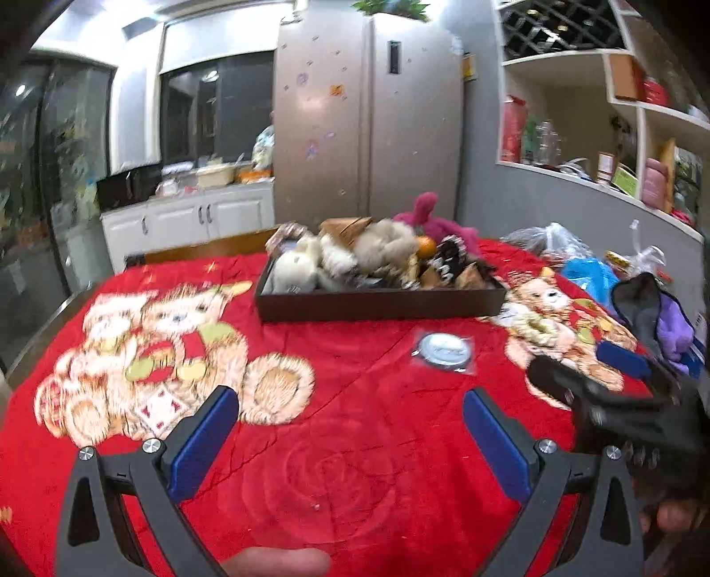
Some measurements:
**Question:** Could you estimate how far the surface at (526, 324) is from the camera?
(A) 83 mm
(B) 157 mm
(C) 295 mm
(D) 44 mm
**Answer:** (C)

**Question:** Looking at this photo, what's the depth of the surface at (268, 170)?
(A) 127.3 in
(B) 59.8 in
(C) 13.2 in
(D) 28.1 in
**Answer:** (B)

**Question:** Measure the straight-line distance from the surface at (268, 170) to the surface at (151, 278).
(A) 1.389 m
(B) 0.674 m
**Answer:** (A)

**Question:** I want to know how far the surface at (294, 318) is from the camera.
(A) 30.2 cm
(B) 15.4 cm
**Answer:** (A)

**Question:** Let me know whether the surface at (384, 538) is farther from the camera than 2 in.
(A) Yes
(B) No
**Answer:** (A)

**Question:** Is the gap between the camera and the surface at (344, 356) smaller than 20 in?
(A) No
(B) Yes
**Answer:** (B)

